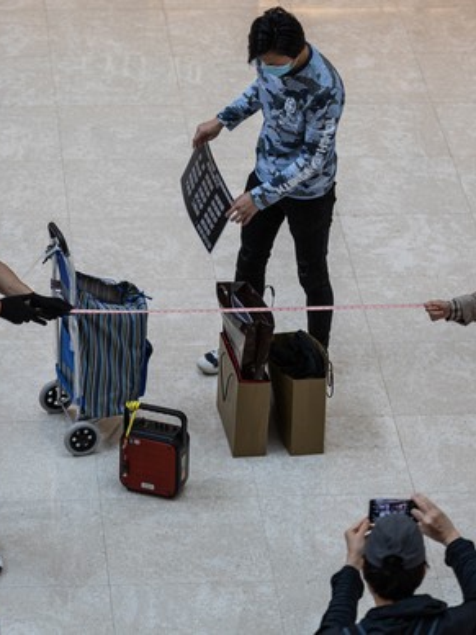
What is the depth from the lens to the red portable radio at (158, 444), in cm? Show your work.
Opposite edges: (153, 405), (153, 496)
Real size parallel to the image plane ≈ 37.1 cm
Size in the image = 496 − 405 = 91 px
Focal length ≈ 2640 px
Depth = focal length × real size ÷ size in the image = 2640 × 37.1 ÷ 91 = 1076.3 cm
